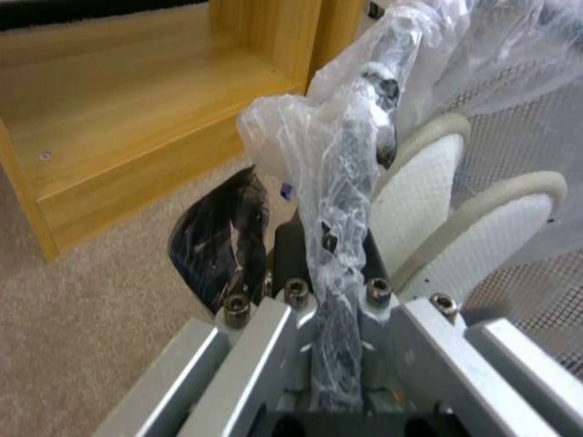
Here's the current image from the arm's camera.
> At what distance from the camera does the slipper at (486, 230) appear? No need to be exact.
Approximately 6 in
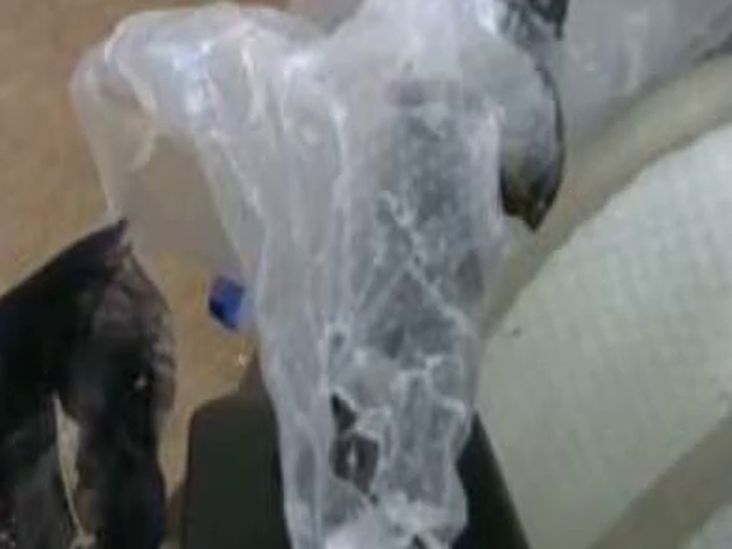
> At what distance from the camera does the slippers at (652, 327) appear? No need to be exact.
Approximately 6 in
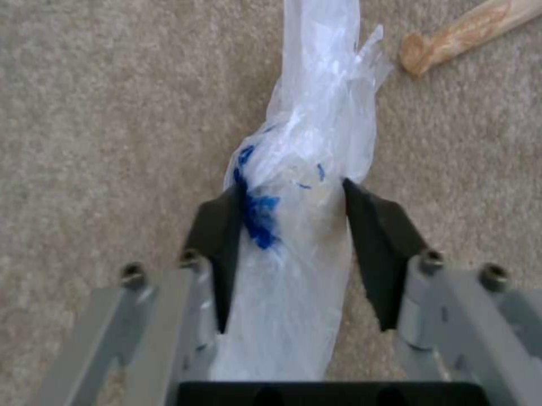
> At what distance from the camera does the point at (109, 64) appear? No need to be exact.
Approximately 7 in
